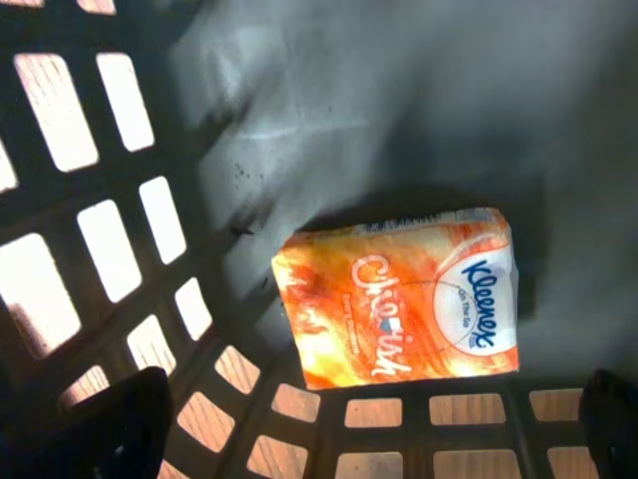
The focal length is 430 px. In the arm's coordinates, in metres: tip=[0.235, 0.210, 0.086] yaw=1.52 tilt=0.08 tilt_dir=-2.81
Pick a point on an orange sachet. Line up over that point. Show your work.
Orange sachet: at (398, 286)
Where the gripper would land: (374, 298)
Offset right in the image ≈ 0.008 m
Offset up in the image ≈ 0.003 m
Image right, in the arm's axes = (cos(yaw), sin(yaw)) = (cos(1.52), sin(1.52)) = (0.051, 0.999)
Image up, in the arm's axes = (-sin(yaw), cos(yaw)) = (-0.999, 0.051)
Move = offset right × image right + offset up × image up = 0.008 × (0.051, 0.999) + 0.003 × (-0.999, 0.051) = (-0.003, 0.008) m
New position = tip + move = (0.235, 0.210) + (-0.003, 0.008) = (0.232, 0.218) m
Distance to move = √((-0.003)² + 0.008²) = 0.009 m
Lined up before moving (within 0.02 m)? 0.009 < 0.02, so yes
